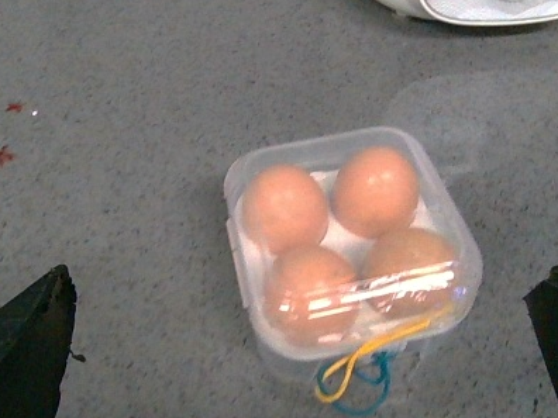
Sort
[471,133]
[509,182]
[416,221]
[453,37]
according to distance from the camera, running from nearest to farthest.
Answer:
[416,221]
[509,182]
[471,133]
[453,37]

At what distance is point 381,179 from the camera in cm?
26.5

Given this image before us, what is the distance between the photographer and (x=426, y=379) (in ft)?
0.874

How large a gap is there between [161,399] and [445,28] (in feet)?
1.150

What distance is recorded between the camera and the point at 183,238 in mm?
310

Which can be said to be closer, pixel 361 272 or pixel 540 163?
pixel 361 272

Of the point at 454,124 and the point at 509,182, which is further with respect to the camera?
the point at 454,124

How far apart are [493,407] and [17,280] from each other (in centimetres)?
23.9

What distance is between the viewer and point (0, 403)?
0.246 ft

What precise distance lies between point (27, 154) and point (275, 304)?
0.687ft

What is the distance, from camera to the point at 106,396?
255mm

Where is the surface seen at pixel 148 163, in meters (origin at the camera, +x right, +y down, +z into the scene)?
(-0.081, -0.028, 0.346)

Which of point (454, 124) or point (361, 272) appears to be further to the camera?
point (454, 124)

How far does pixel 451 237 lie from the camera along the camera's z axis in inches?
9.50

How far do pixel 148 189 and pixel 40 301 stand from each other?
252mm

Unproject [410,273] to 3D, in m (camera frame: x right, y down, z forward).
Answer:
(0.053, 0.026, 0.232)

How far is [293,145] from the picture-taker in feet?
0.884

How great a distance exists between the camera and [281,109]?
0.380 meters

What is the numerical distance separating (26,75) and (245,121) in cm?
17.1

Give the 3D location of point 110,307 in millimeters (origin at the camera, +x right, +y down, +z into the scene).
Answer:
(-85, 49, 282)

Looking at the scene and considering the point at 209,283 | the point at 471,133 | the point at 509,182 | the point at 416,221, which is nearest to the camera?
the point at 416,221

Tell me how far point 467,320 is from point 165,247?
16.0cm

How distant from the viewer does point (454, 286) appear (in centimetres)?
23.2
